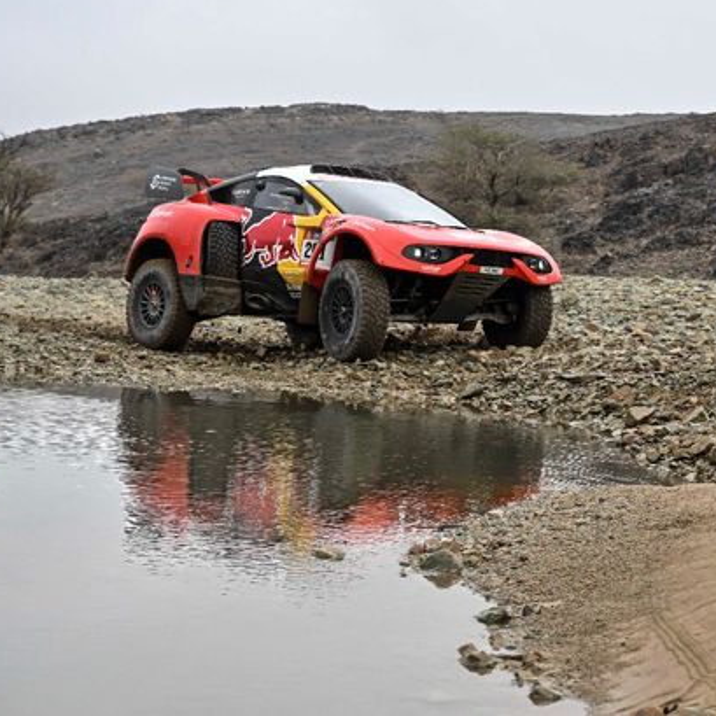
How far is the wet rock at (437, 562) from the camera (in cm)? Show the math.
Edge pixels: (418, 565), (461, 562)
Physical size ≈ 17.9 cm
Size in pixels = √((461 − 418)² + (565 − 562)²) = 43 px
Focal length ≈ 1460 px
Distance from the camera = focal length × physical size ÷ size in pixels = 1460 × 17.9 ÷ 43 = 607.8 cm
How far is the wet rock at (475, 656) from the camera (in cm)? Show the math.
Edge pixels: (457, 649), (494, 668)
Physical size ≈ 14.2 cm
Size in pixels = √((494 − 457)² + (668 − 649)²) = 42 px
Distance from the camera = focal length × physical size ÷ size in pixels = 1460 × 14.2 ÷ 42 = 493.6 cm
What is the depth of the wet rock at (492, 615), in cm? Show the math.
Edge pixels: (475, 617), (513, 615)
Physical size ≈ 14.0 cm
Size in pixels = √((513 − 475)² + (617 − 615)²) = 38 px
Distance from the camera = focal length × physical size ÷ size in pixels = 1460 × 14.0 ÷ 38 = 537.9 cm
